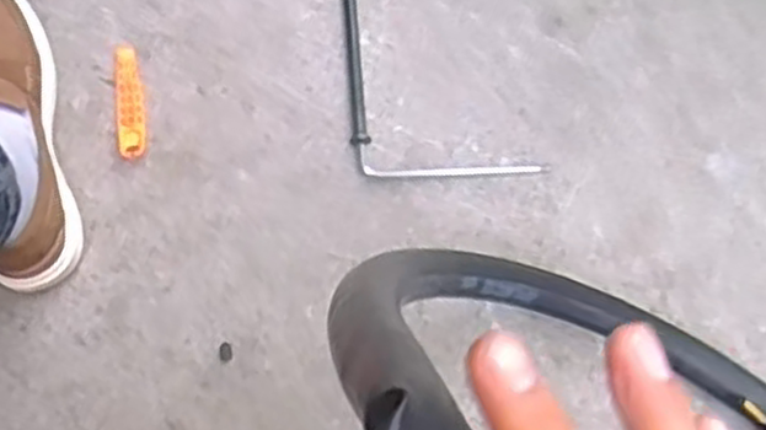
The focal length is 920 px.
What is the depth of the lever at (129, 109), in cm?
82.6
